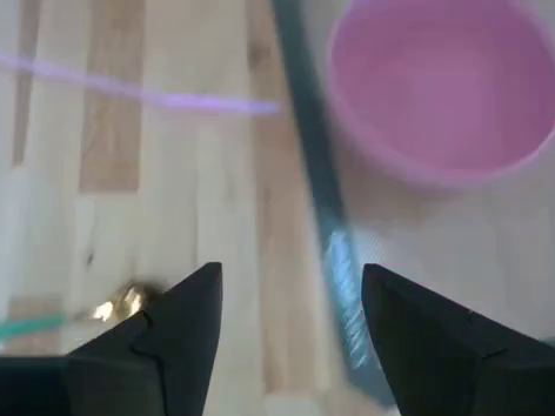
> Question for the scene: gripper goes 350 mm ahead in its facing direction — is the pink bowl @ (446, 75) still beyond it?
No.
> In this wrist-cam shot, is the pink bowl @ (446, 75) on the left or the right side of the fingers?
Right, I think.
